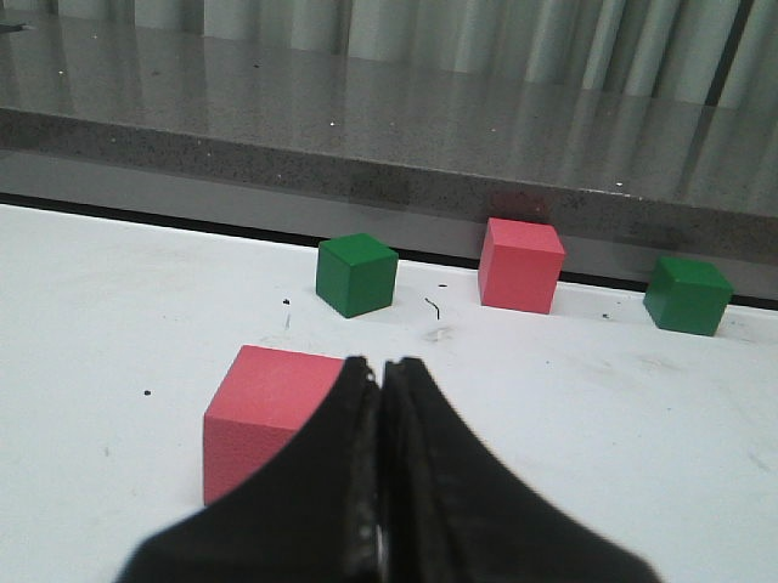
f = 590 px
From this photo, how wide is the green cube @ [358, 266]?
6.4 centimetres

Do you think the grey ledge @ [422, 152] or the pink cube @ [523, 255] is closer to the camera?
The pink cube

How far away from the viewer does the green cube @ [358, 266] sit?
46.0 centimetres

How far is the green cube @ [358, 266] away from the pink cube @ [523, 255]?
14.1 centimetres

